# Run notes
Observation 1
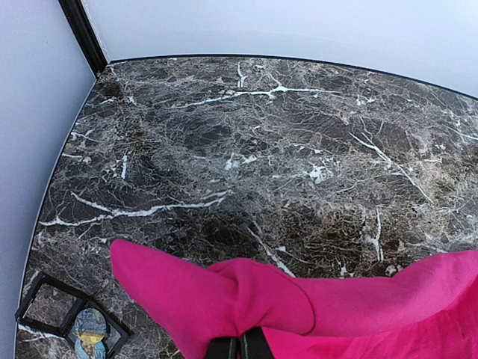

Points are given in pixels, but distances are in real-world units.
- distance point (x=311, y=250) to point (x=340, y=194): 86 millimetres
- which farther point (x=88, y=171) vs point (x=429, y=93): Point (x=429, y=93)
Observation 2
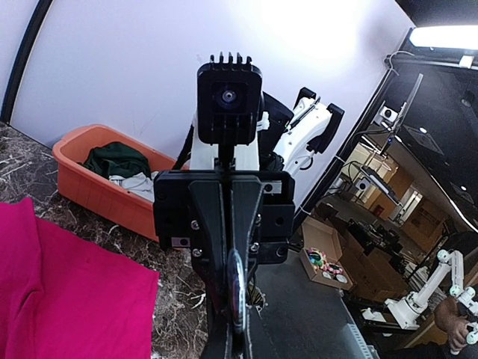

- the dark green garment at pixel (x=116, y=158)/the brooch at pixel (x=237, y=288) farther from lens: The dark green garment
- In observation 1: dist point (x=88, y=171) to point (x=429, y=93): 655 millimetres
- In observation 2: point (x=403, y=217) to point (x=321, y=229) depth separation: 3395 millimetres
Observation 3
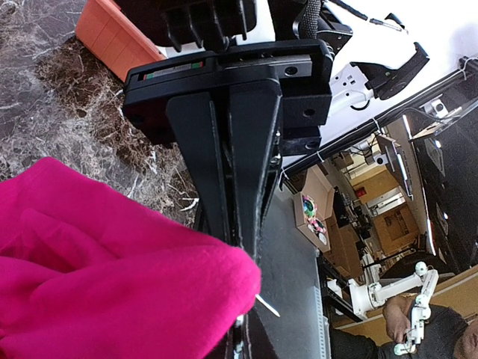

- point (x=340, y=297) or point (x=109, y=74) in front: Point (x=109, y=74)
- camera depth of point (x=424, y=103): 582 millimetres
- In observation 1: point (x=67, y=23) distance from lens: 366 millimetres
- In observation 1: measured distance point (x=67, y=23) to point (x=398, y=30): 644 millimetres
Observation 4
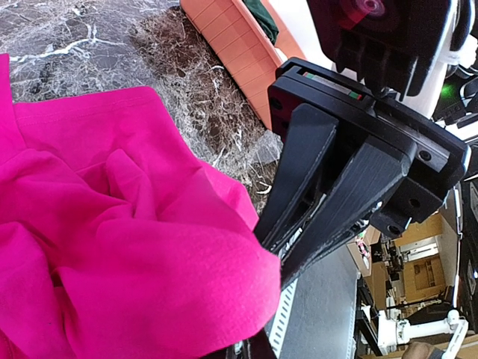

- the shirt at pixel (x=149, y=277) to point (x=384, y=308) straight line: 2449 millimetres
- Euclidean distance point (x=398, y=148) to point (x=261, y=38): 338 millimetres
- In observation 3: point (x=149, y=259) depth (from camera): 75 millimetres
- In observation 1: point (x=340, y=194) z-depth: 313 millimetres
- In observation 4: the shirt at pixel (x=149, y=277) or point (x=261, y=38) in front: The shirt at pixel (x=149, y=277)
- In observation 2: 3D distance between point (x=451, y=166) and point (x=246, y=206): 5259 millimetres
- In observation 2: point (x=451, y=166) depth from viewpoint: 3516 millimetres
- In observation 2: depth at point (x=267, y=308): 530 millimetres
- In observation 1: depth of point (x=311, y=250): 281 millimetres
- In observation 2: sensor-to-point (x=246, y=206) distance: 143 millimetres
